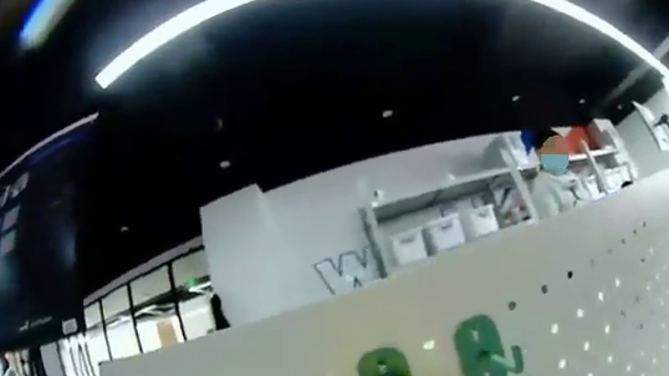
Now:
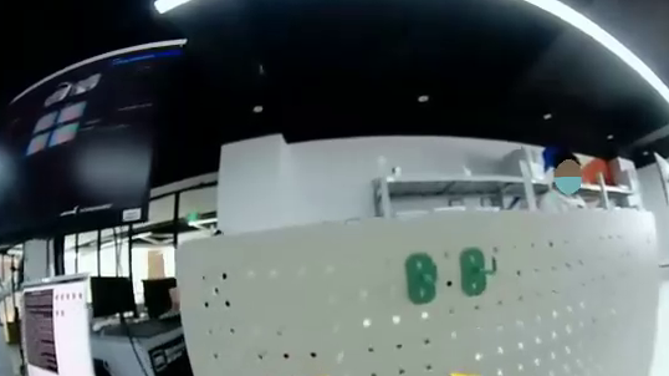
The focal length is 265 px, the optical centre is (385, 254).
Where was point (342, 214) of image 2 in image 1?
[336, 251]
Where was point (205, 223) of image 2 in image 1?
[204, 287]
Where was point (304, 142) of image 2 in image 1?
[280, 187]
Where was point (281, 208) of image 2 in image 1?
[273, 259]
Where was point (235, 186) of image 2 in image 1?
[221, 247]
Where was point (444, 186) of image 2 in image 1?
[432, 196]
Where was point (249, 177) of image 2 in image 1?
[234, 234]
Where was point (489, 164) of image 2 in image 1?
[471, 162]
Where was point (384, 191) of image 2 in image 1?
[372, 218]
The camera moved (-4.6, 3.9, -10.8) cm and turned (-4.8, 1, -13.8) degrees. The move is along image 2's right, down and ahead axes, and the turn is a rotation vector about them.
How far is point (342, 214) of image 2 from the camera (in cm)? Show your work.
Same point in image 1: (336, 251)
Lens distortion: small
Without the rotation = (336, 251) rotated by (4.8, -1, 13.8) degrees = (336, 217)
Parallax in x = 336 - 342 = -6 px, too small to triangulate
Estimated depth ≈ 269.2 cm
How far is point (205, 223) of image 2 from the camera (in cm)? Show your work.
Same point in image 1: (204, 287)
Lens distortion: too large to triangulate
Estimated depth ≈ 296.5 cm
